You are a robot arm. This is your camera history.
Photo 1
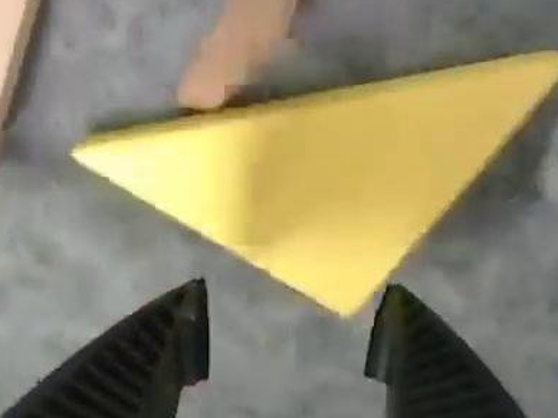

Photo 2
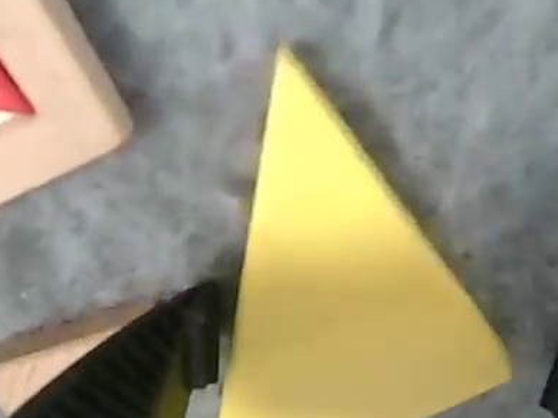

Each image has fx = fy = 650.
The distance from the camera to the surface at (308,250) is 0.102 m.
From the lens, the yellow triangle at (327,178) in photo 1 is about 0.128 m away.
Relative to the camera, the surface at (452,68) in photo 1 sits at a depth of 0.124 m.
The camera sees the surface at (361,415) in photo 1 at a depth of 0.163 m.
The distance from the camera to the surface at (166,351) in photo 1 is 0.107 m.
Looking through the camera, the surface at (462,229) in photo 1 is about 0.142 m away.
